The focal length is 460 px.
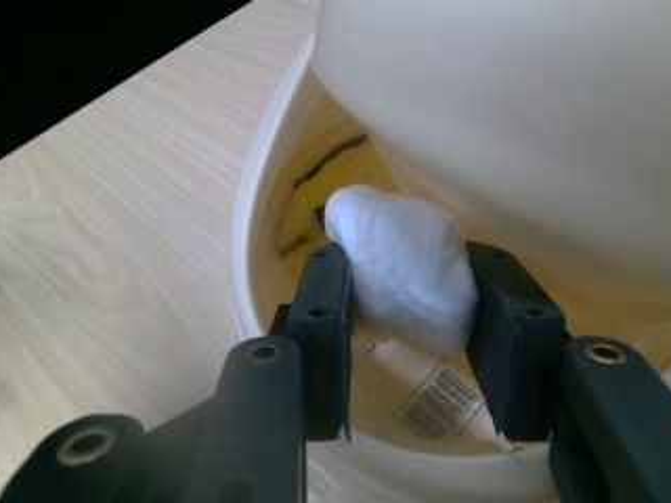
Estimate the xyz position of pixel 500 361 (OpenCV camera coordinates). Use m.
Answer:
(0.029, 0.019, 0.078)

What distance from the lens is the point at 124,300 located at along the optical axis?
0.304m

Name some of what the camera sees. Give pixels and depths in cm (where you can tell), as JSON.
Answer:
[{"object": "white fluffy wad", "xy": [399, 246], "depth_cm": 9.6}, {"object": "barcode label", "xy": [441, 399], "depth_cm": 22.5}, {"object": "tilted swing lid", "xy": [571, 126]}]

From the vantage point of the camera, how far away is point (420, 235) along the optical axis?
0.097m

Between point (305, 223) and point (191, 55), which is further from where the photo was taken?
point (191, 55)

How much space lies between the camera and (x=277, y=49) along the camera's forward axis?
459 millimetres

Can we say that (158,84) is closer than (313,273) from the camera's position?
No

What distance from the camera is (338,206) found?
11.2cm

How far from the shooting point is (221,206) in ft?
1.111

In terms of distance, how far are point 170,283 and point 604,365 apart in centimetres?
28.2

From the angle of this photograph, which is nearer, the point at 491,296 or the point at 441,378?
the point at 491,296

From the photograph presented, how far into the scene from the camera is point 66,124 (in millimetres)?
441

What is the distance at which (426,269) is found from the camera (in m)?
0.093

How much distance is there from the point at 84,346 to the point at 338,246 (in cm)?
24.6

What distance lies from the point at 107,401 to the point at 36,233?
167mm

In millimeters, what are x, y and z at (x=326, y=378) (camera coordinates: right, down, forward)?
(-1, 21, 76)

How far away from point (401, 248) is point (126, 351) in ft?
0.782

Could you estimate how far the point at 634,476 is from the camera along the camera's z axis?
47 mm
